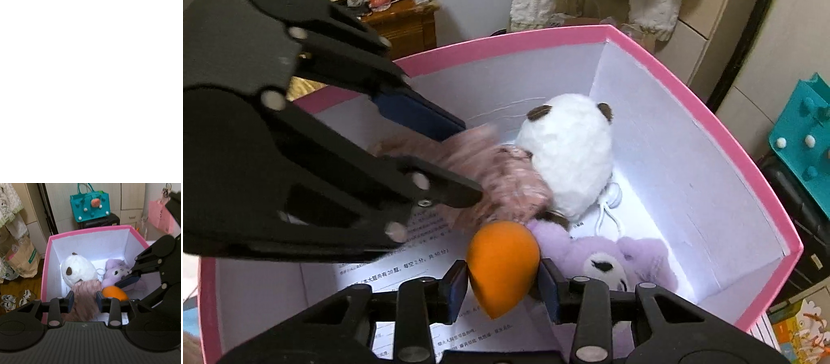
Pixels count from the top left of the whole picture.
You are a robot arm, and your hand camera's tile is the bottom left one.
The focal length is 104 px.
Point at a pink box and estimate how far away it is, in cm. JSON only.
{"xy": [90, 231], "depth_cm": 23.3}
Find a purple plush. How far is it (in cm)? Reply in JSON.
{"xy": [116, 272], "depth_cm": 23.3}
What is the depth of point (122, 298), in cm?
16.4
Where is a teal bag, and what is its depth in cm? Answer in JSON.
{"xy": [90, 209], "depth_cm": 70.0}
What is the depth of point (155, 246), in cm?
13.6
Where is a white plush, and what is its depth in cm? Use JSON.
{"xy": [78, 270], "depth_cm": 21.1}
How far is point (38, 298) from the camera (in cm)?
97.0
